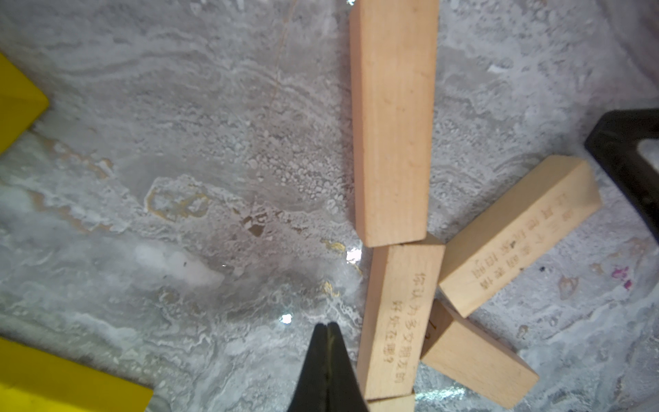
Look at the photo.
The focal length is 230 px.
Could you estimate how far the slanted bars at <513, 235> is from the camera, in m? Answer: Approx. 0.096 m
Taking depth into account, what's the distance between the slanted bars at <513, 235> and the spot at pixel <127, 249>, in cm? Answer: Approx. 15.3 cm
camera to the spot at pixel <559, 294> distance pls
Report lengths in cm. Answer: Approx. 13.0 cm
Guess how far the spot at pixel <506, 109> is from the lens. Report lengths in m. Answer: Approx. 0.096 m
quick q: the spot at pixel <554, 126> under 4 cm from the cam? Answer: No
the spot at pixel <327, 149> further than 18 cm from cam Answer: No
